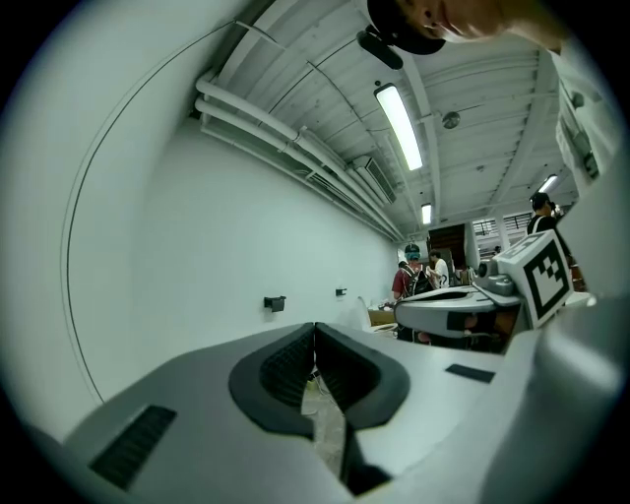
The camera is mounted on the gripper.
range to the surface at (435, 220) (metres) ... 3.553
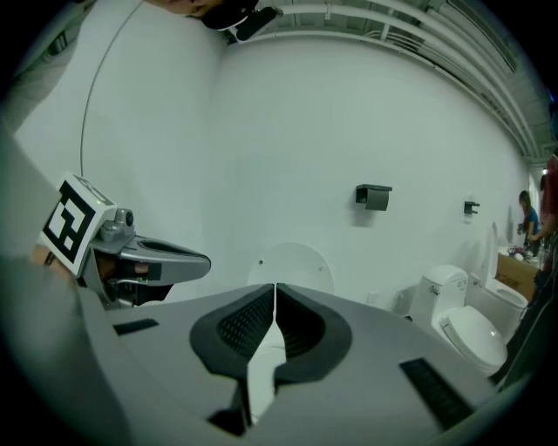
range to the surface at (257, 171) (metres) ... 0.786
